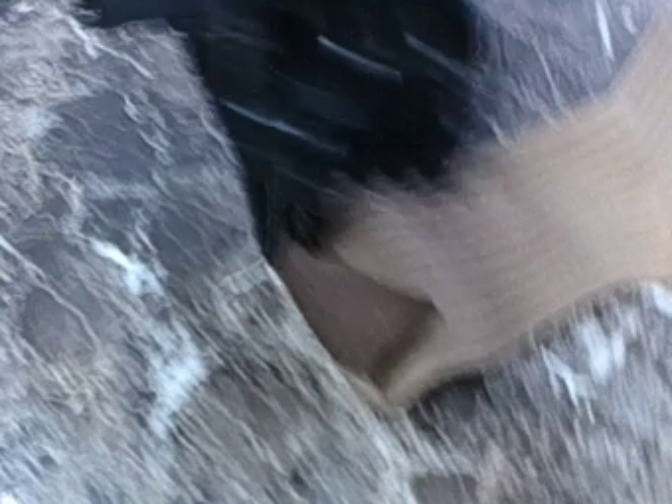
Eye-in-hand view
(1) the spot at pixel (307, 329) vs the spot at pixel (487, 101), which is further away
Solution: The spot at pixel (487, 101).
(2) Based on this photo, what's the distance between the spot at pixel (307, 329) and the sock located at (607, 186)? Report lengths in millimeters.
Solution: 125 mm.
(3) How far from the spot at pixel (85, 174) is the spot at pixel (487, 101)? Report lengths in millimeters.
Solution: 160 mm.
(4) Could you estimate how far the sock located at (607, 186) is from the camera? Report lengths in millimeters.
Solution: 236 mm.
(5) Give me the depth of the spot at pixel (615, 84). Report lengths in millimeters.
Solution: 280 mm.
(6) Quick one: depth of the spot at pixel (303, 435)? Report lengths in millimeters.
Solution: 173 mm.
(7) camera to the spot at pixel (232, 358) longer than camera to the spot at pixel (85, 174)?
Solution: No.
